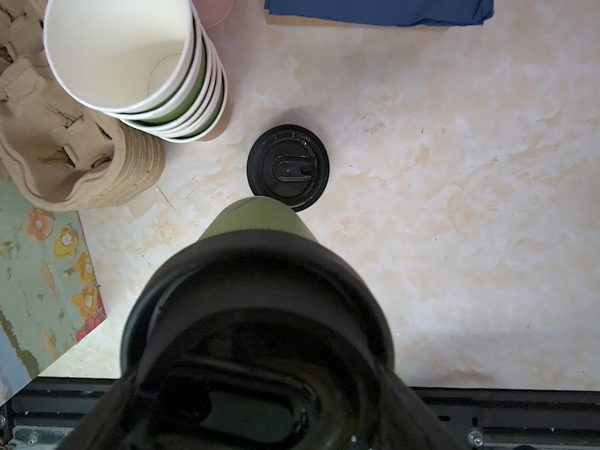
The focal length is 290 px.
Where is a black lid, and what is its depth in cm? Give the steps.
Pixel: (287, 157)
Endpoints: (251, 149), (327, 181)
Apparent size = sqrt((327 - 251)**2 + (181 - 149)**2) = 82 px
Physical size ~ 8.9 cm
Depth = focal length * physical size / apparent size = 290 * 8.9 / 82 = 31.5 cm
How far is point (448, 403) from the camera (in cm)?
35.1
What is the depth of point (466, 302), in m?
0.348
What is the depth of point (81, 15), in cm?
18.0
